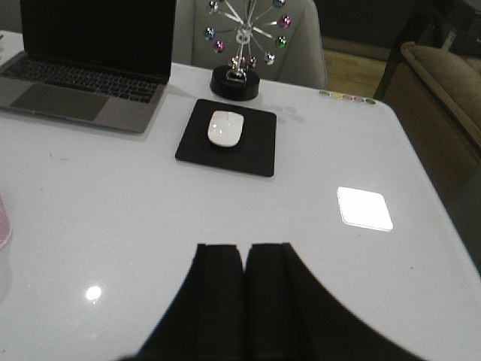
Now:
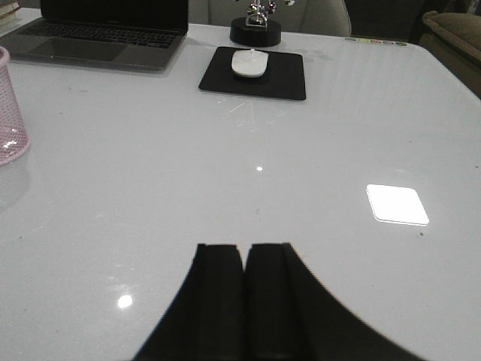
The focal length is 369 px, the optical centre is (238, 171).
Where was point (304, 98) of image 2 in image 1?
[271, 174]
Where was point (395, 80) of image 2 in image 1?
[358, 152]
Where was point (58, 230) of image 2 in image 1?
[37, 341]
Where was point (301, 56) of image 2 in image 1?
[275, 116]
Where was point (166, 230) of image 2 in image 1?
[134, 342]
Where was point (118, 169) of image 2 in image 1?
[93, 265]
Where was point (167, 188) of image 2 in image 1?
[137, 289]
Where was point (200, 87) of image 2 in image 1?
[176, 156]
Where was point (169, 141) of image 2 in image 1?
[143, 229]
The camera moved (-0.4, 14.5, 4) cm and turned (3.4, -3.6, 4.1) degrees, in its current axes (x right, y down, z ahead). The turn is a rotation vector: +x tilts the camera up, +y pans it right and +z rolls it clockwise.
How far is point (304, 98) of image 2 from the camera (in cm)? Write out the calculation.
In image 1: (271, 174)
Lens distortion: small
Corrected for the turn = (271, 174) rotated by (-3.4, 3.6, -4.1) degrees = (296, 193)
Shift in y = 193 − 98 = 95 px
Pixels from centre = 193 − 171 = 22 px
Depth = (focal length × move down − pixels from centre × move ahead) ÷ shift = (369 × 14.5 − 22 × 4) ÷ 95 = (5350.5 − 88) ÷ 95 = 5262.5 ÷ 95 = 55.4 cm
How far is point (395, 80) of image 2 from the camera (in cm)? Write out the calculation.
In image 1: (358, 152)
Lens distortion: small
Corrected for the turn = (358, 152) rotated by (-3.4, 3.6, -4.1) degrees = (383, 164)
Shift in y = 164 − 80 = 84 px
Pixels from centre = 164 − 171 = -7 px
Depth = (focal length × move down − pixels from centre × move ahead) ÷ shift = (369 × 14.5 − (-7) × 4) ÷ 84 = (5350.5 − (-28)) ÷ 84 = 5378.5 ÷ 84 = 64.0 cm
